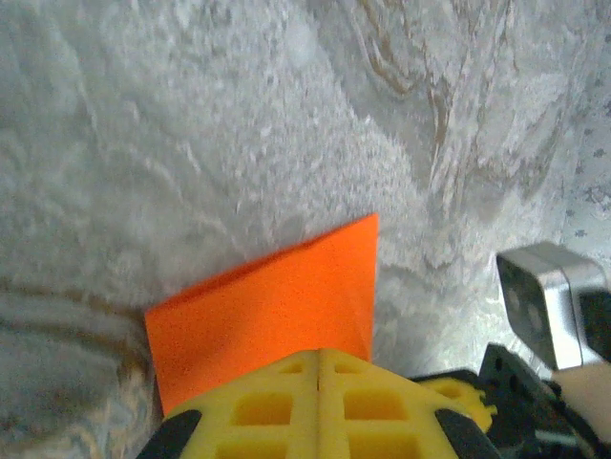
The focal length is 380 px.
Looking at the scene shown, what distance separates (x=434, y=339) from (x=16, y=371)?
0.213 m

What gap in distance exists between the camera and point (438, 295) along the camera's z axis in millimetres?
220

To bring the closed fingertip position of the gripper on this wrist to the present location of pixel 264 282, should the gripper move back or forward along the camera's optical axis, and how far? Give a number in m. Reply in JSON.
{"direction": "forward", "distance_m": 0.020}

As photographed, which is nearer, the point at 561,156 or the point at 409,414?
the point at 409,414

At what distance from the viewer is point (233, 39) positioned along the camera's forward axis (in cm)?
8.9

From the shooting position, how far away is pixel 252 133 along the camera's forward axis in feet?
0.325

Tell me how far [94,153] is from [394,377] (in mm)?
74

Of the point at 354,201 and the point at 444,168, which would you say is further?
the point at 444,168

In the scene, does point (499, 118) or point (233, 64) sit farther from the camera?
point (499, 118)

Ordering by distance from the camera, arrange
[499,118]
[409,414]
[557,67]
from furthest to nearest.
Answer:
[557,67] → [499,118] → [409,414]

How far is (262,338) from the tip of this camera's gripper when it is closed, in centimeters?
2.9

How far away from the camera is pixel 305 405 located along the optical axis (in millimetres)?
65

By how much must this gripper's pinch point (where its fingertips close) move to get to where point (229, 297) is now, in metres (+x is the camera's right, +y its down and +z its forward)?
(-0.024, -0.016, 0.011)

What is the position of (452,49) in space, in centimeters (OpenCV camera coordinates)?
(6.5, -8.2, 16.8)

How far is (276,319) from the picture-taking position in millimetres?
120

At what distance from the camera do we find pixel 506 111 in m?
0.236

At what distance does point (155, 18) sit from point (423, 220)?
145 mm

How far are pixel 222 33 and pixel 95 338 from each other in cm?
7.4

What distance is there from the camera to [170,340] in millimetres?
93

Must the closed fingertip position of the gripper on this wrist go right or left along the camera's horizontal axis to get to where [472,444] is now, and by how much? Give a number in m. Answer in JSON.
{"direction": "right", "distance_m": 0.022}

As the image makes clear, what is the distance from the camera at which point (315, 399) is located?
0.218 ft

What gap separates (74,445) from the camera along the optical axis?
0.270 feet

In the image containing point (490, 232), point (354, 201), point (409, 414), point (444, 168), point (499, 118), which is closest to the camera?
point (409, 414)

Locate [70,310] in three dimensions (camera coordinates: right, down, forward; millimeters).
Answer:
(-49, 16, 76)

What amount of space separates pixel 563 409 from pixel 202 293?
0.160m

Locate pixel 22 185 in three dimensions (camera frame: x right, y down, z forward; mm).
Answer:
(-51, -8, 66)

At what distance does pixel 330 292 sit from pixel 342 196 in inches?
1.40
